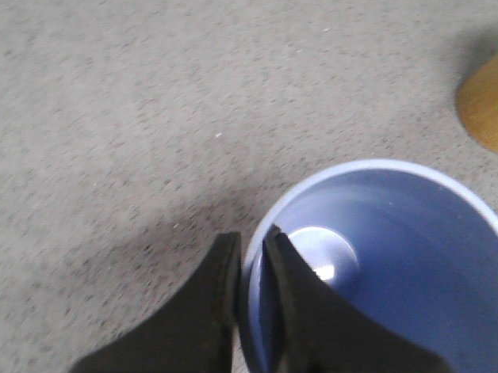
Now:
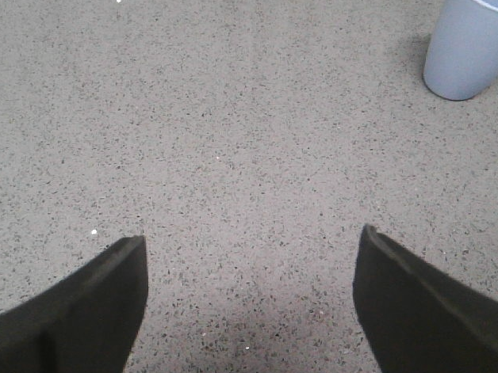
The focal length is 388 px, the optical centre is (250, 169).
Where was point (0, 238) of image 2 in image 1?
out of view
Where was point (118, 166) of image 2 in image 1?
out of view
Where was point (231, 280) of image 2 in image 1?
out of view
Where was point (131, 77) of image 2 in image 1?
out of view
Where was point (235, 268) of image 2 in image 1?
out of view
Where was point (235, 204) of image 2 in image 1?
out of view
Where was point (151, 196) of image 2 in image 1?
out of view
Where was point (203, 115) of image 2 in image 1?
out of view
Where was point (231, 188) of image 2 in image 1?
out of view
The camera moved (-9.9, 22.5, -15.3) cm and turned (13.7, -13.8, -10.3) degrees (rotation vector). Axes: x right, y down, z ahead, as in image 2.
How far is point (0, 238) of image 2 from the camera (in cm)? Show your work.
Same point in image 1: out of view, so can't triangulate
Estimated depth ≈ 29.8 cm
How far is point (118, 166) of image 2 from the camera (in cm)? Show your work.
Same point in image 1: out of view, so can't triangulate
Estimated depth ≈ 33.2 cm
